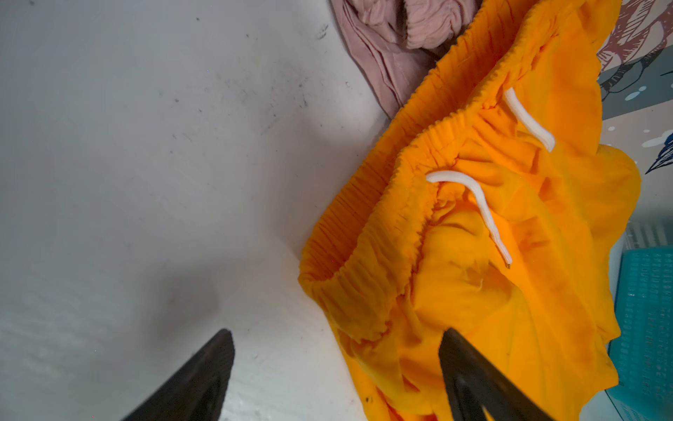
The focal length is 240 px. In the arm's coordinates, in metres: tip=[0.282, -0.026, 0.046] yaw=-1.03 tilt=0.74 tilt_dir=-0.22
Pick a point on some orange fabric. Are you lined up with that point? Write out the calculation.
Orange fabric: pixel (455, 277)
Where the gripper would land if lowered straight down: (292, 308)
Offset right in the picture ~ 0.074 m
Offset up in the picture ~ 0.016 m
Picture right, in the arm's axes = (cos(yaw), sin(yaw)) = (cos(-1.03), sin(-1.03)) = (0.515, -0.857)
Picture up, in the arm's axes = (-sin(yaw), cos(yaw)) = (0.857, 0.515)
Move = offset right * picture right + offset up * picture up = 0.074 * (0.515, -0.857) + 0.016 * (0.857, 0.515) = (0.052, -0.055) m
New position = tip + move = (0.282, -0.026) + (0.052, -0.055) = (0.334, -0.081) m
Length of the move = sqrt(0.052**2 + (-0.055)**2) = 0.076 m
Lined up (within 0.02 m)? 0.076 >= 0.02, so no
